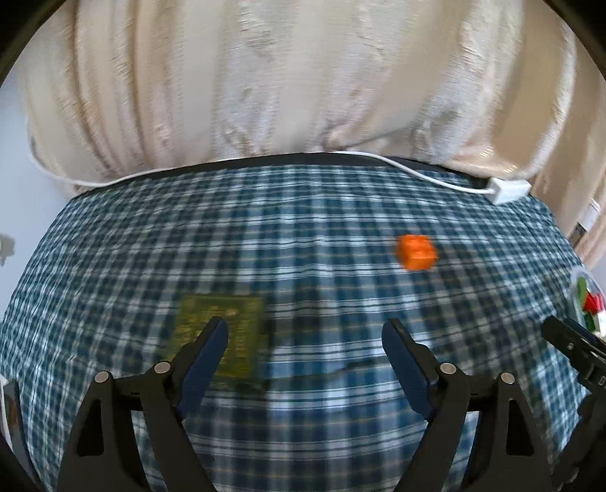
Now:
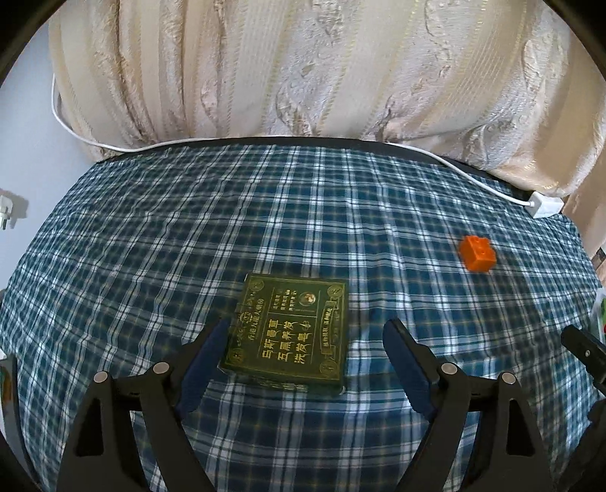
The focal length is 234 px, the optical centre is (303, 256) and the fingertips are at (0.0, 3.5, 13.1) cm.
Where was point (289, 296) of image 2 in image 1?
[217, 310]
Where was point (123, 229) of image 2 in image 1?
[96, 262]
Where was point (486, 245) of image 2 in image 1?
[423, 242]
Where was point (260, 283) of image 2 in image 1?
[192, 302]
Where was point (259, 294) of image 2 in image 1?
[192, 310]
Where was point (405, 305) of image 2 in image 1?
[331, 311]
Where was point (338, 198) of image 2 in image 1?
[273, 216]
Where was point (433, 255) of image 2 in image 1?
[366, 259]
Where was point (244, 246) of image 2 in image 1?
[190, 270]
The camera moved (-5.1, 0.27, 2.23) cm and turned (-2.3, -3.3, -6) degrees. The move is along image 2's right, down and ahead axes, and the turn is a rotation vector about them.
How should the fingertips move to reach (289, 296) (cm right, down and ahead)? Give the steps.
In image 1: (217, 310)
Lens distortion: too large to triangulate
Estimated depth ≈ 13.6 cm
Right of the camera = (x - centre x) * depth / focal length = (289 - 303) * 13.6 / 234 = -0.8 cm
Down from the camera = (y - centre y) * depth / focal length = (296 - 256) * 13.6 / 234 = 2.3 cm
Offset = (right, down, depth) - fingertips = (-0.8, 2.3, 13.6) - (0.0, 3.5, 13.1) = (-0.8, -1.2, 0.5) cm
Between the fingers? maybe
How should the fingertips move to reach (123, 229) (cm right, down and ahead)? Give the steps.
In image 1: (96, 262)
Lens distortion: too large to triangulate
Estimated depth ≈ 21.5 cm
Right of the camera ≈ -21.4 cm
Down from the camera ≈ -3.2 cm
Offset = (right, down, depth) - fingertips = (-21.4, -3.2, 21.5) - (0.0, 3.5, 13.1) = (-21.4, -6.7, 8.4) cm
Between the fingers? no
